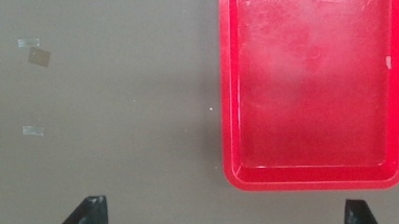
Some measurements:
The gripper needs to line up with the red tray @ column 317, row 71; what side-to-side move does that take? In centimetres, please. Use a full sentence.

Laterally, the red tray @ column 317, row 71 lies away from the gripper tips by 10.2 centimeters to the right.

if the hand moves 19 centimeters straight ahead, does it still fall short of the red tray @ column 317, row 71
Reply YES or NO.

YES

